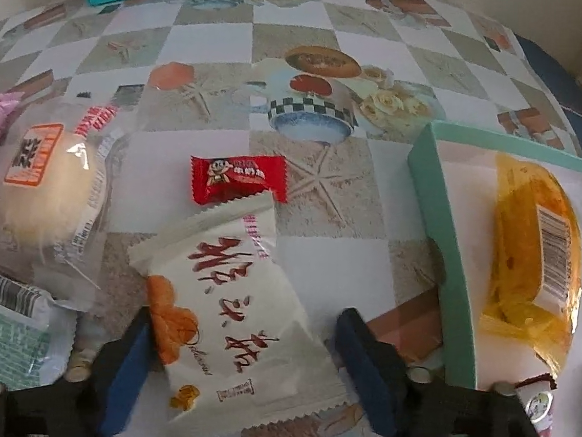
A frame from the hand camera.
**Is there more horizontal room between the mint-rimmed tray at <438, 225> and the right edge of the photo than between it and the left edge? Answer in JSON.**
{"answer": "no"}

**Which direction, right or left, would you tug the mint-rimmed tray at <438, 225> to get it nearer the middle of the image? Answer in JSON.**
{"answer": "left"}

